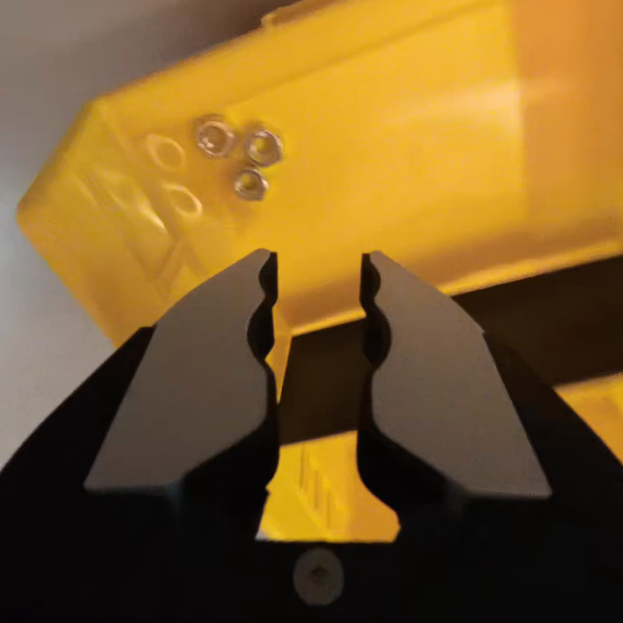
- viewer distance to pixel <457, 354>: 90mm
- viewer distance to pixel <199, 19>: 161mm
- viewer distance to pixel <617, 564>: 58mm
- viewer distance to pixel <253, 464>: 73mm
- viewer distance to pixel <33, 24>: 163mm
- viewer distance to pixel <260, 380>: 84mm
